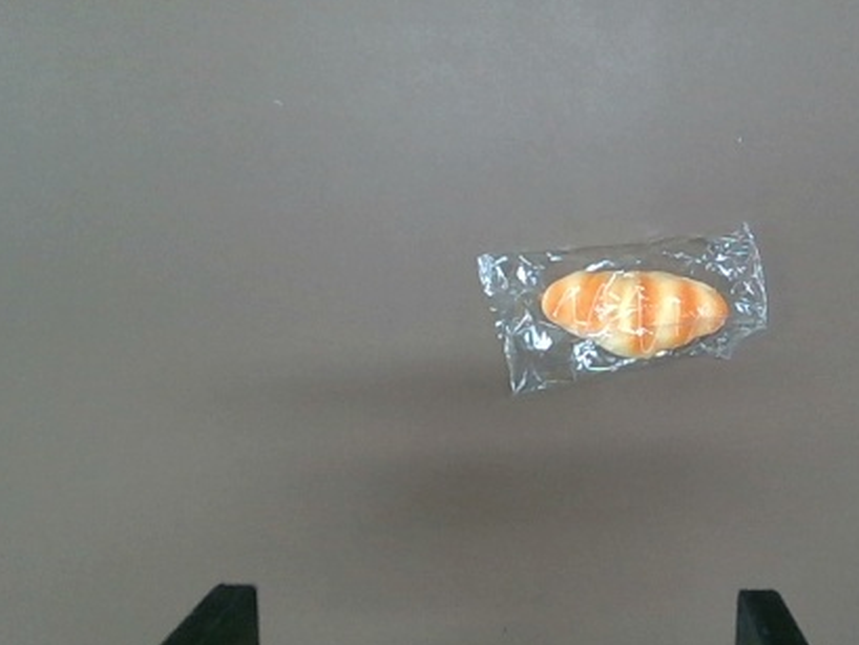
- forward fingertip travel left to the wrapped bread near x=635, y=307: 43.1 centimeters
